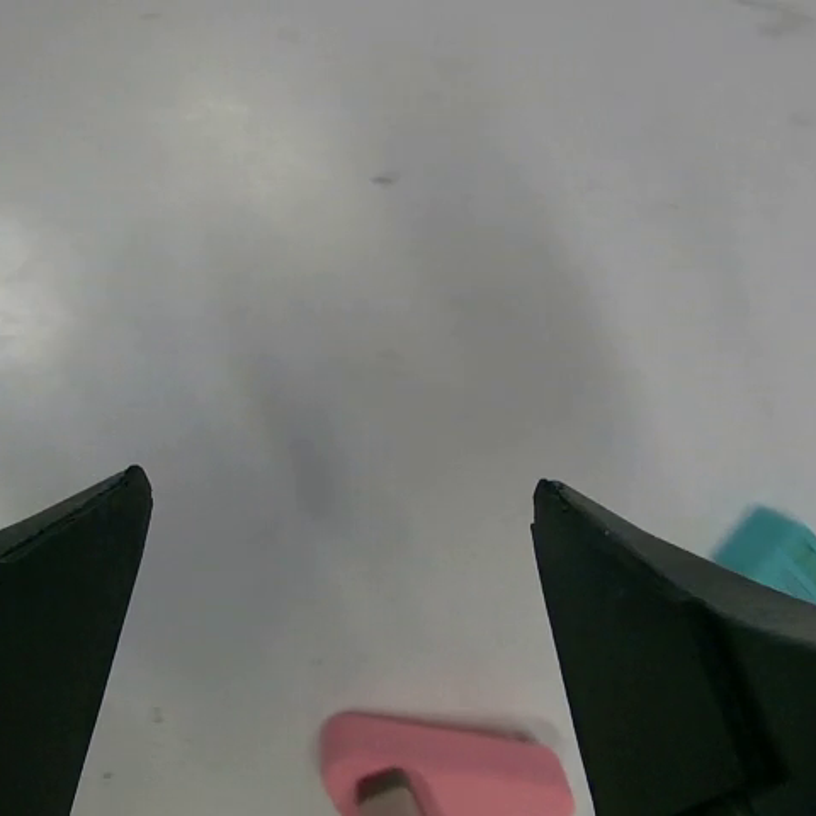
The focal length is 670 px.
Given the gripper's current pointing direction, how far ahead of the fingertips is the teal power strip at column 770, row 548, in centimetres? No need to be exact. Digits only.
10

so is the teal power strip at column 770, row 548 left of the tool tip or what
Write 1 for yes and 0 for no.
0

